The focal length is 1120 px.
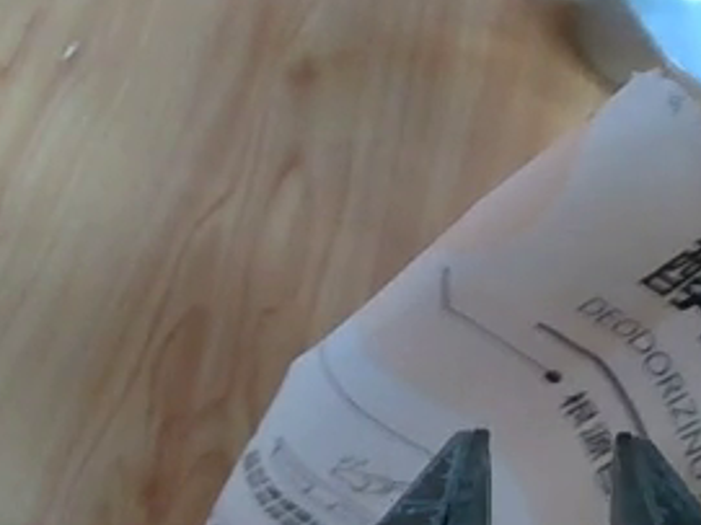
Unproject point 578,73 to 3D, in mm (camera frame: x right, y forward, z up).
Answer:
(78, 378, 65)

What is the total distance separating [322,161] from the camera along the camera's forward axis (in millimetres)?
329

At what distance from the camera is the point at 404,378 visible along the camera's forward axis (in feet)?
0.527

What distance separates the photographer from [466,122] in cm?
35.4

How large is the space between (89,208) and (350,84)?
8.7 centimetres

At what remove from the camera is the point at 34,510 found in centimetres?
26.9

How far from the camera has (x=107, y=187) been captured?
30.2 centimetres

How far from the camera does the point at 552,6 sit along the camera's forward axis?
0.384 meters

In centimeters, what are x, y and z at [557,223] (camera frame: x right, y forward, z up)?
(2.7, 14.1, 0.5)

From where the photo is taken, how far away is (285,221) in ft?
1.045

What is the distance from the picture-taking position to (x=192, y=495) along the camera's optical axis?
28.4cm

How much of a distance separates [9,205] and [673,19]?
210mm

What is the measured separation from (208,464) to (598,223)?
173mm

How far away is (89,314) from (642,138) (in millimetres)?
186

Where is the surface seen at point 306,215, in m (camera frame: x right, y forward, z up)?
(-0.011, 0.322, 0.013)

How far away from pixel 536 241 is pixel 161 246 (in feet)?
0.572

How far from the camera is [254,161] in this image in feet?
1.052
